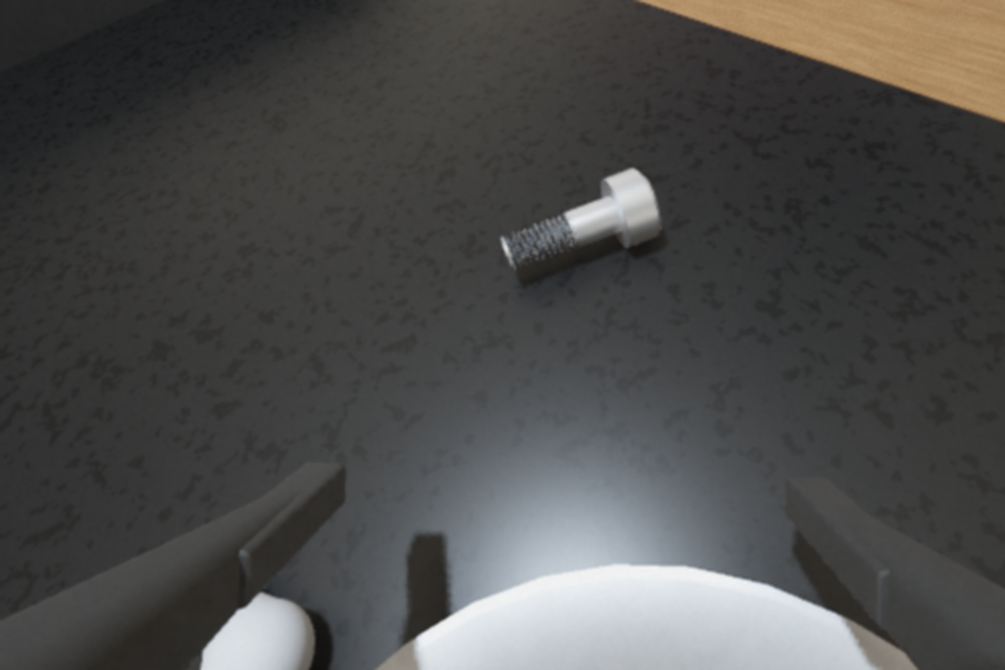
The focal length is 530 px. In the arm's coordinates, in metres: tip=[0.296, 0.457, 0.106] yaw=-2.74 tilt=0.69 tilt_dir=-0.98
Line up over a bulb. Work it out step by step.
Bulb: pixel (256, 658)
Going straight down, the gripper lands at: (588, 534)
Error right in the picture ≈ -0.080 m
Error up in the picture ≈ -0.032 m
Picture right, in the arm's axes = (cos(yaw), sin(yaw)) = (cos(-2.74), sin(-2.74)) = (-0.920, -0.391)
Picture up, in the arm's axes = (-sin(yaw), cos(yaw)) = (0.391, -0.920)
Move = error right × picture right + error up × picture up = -0.080 × (-0.920, -0.391) + (-0.032) × (0.391, -0.920) = (0.061, 0.061) m
Goal = tip + move = (0.296, 0.457) + (0.061, 0.061) = (0.357, 0.518) m
Length of the move = √(0.061² + 0.061²) = 0.086 m
Lined up before the move (within 0.02 m)? 0.086 ≥ 0.02, so no
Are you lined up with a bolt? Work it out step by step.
Bolt: pixel (593, 222)
Going straight down, the gripper lands at: (588, 534)
Error right in the picture ≈ 0.005 m
Error up in the picture ≈ 0.110 m
Picture right, in the arm's axes = (cos(yaw), sin(yaw)) = (cos(-2.74), sin(-2.74)) = (-0.920, -0.391)
Picture up, in the arm's axes = (-sin(yaw), cos(yaw)) = (0.391, -0.920)
Move = error right × picture right + error up × picture up = 0.005 × (-0.920, -0.391) + 0.110 × (0.391, -0.920) = (0.038, -0.103) m
Goal = tip + move = (0.296, 0.457) + (0.038, -0.103) = (0.334, 0.354) m
Length of the move = √(0.038² + (-0.103)²) = 0.110 m
Lined up (within 0.02 m)? 0.110 ≥ 0.02, so no
